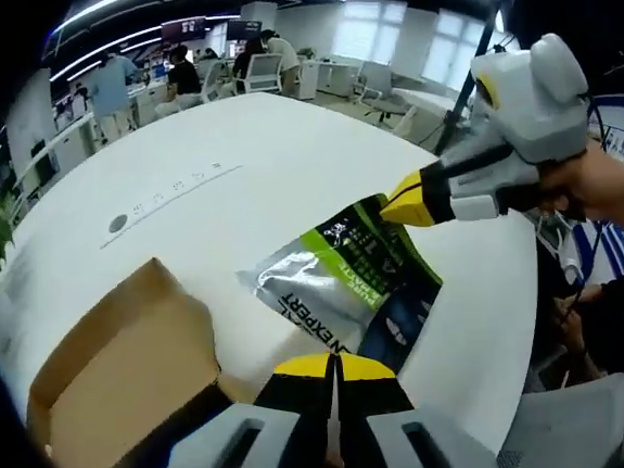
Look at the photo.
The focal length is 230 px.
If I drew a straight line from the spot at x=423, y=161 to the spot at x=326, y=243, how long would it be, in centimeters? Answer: Roughly 46.2 cm
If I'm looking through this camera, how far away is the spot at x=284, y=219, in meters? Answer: Roughly 0.307 m
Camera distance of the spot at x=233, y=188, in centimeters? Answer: Roughly 35.1 cm
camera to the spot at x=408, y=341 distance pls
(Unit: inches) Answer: Roughly 6.7 in
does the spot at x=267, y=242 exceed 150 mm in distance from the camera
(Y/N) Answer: Y
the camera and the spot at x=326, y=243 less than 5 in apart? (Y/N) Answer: N
